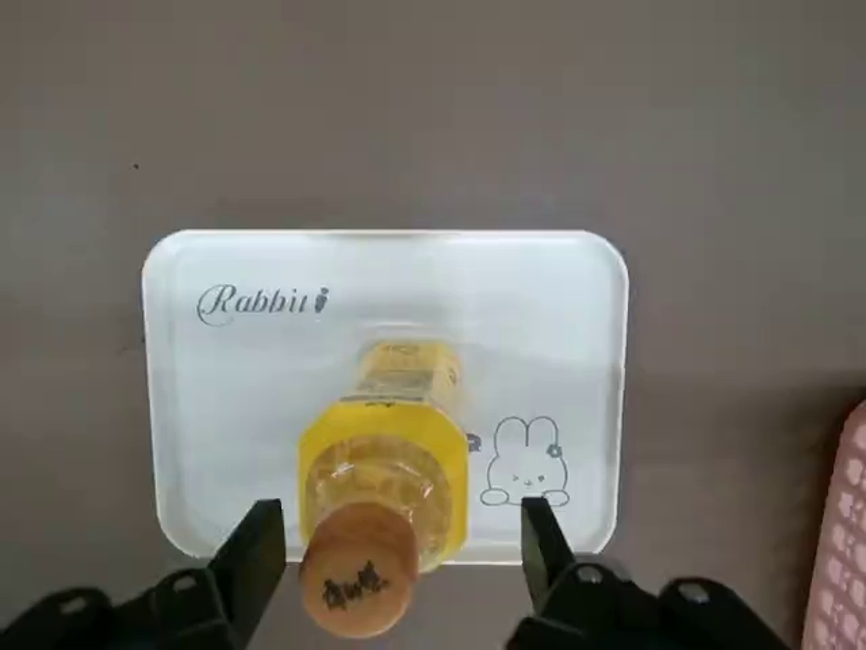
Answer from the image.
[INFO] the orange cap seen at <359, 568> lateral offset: 1 centimeter left
